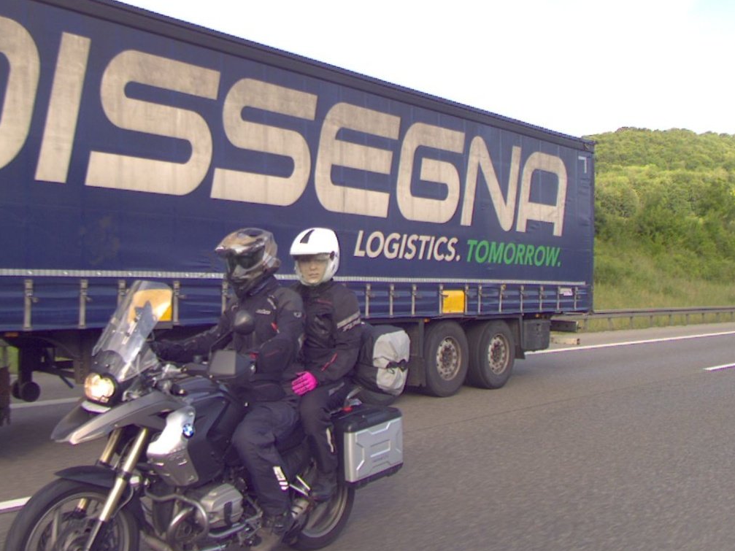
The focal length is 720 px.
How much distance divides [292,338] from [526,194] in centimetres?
847

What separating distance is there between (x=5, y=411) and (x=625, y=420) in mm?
7194

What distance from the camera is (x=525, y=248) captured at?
11.8 m

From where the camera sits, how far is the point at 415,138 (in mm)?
9734

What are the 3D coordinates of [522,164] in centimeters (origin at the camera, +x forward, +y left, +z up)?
(1175, -233, 164)

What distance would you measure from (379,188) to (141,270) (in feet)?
11.9

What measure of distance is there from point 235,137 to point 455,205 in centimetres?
394

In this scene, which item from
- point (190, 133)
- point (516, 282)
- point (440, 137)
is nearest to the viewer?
point (190, 133)

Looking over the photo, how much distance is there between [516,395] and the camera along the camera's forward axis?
34.7 feet

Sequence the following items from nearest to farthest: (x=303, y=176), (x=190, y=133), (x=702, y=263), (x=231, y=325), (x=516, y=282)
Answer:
(x=231, y=325) → (x=190, y=133) → (x=303, y=176) → (x=516, y=282) → (x=702, y=263)

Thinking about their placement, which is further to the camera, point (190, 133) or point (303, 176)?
point (303, 176)

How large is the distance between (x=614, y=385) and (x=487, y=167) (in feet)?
12.9

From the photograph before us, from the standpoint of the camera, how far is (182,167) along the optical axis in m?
6.86

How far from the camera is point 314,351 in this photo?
3.64 metres

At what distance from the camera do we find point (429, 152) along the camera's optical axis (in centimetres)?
996

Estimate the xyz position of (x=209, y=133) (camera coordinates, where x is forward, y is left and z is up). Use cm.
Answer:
(711, 158, 137)

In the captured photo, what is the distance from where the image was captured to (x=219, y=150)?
23.6 ft

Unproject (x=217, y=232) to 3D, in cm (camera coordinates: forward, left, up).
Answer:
(719, 152, 42)

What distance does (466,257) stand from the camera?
34.7 ft

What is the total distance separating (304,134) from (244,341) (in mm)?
4577

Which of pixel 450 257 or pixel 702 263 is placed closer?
pixel 450 257

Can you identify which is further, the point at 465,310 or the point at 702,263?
the point at 702,263

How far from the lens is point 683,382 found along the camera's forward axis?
12752 mm
